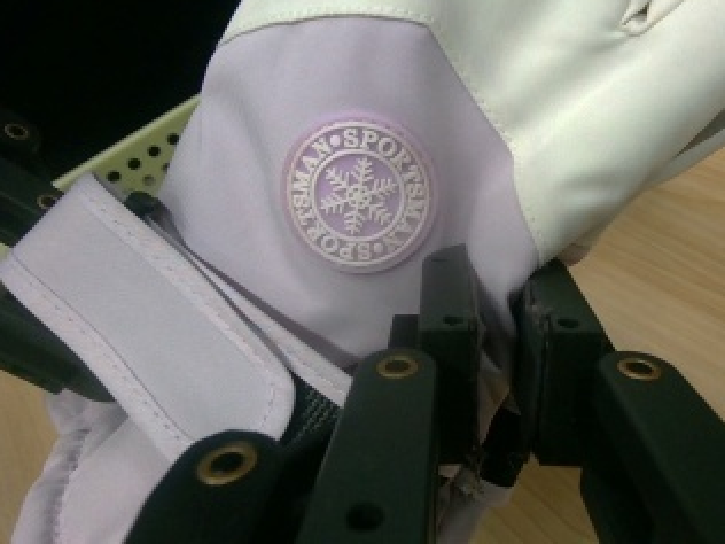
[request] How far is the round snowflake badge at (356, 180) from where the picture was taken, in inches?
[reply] About 3.6 in.
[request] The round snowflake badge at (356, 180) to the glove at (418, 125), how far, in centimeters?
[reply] ~1.5 cm
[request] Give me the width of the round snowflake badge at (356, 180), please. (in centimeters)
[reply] It measures about 2.7 cm.
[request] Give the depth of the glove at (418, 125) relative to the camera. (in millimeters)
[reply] The camera is 91 mm from the glove at (418, 125).
